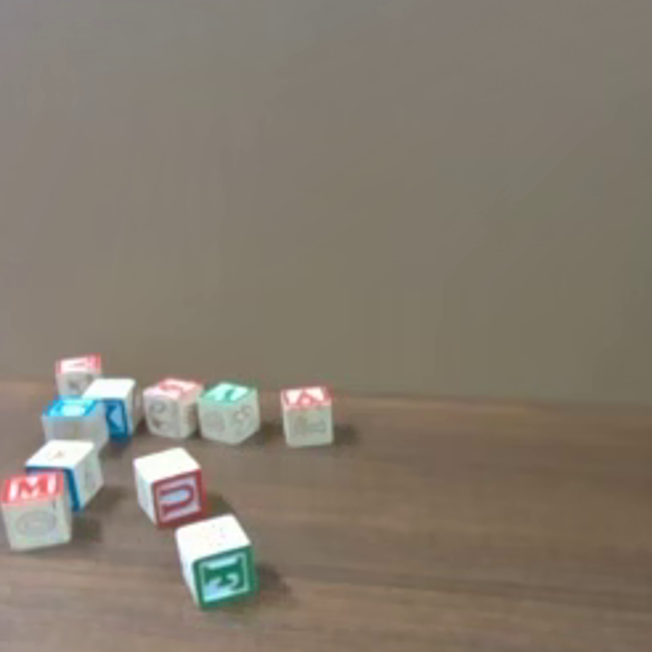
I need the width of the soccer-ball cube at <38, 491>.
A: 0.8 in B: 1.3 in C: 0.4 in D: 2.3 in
B
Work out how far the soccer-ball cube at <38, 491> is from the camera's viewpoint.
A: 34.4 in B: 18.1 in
B
